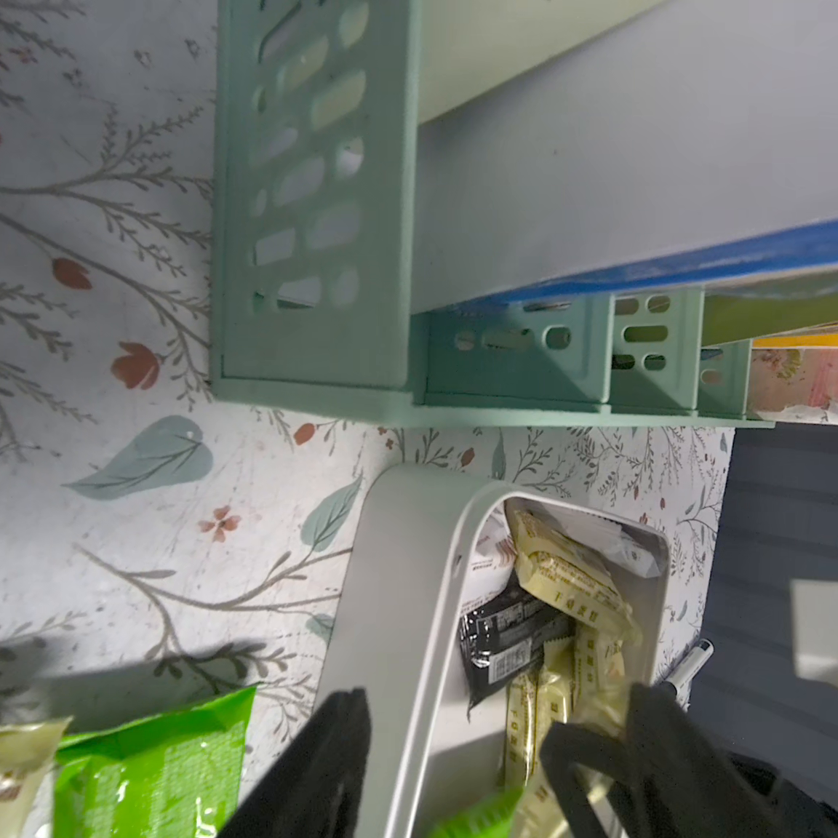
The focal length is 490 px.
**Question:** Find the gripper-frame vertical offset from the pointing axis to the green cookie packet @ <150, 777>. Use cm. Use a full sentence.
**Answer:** The up/down move of the end effector in its own frame that lines it up with the green cookie packet @ <150, 777> is 4.9 cm down.

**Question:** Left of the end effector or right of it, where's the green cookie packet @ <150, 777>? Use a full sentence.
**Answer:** Measured against the claw, the green cookie packet @ <150, 777> lies left.

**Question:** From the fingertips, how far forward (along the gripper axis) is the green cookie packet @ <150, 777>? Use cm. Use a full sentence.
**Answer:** In the pointing direction, the distance still to close between the jaws and the green cookie packet @ <150, 777> is 1.7 cm.

